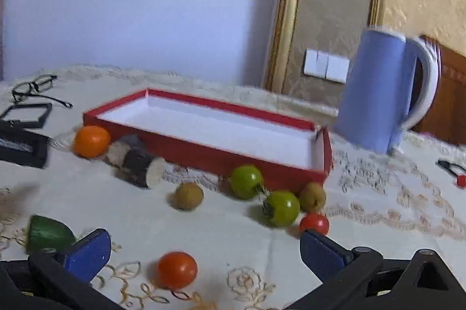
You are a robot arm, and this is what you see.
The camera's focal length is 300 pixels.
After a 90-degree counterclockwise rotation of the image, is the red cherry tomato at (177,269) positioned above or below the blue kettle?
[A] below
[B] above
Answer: A
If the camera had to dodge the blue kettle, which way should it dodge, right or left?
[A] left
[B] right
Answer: A
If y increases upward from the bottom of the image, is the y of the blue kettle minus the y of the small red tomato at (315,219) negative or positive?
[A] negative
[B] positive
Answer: B
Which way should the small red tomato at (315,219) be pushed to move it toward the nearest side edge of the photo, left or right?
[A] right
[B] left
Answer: A
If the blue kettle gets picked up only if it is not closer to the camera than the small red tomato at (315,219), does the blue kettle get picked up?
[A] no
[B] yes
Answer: B
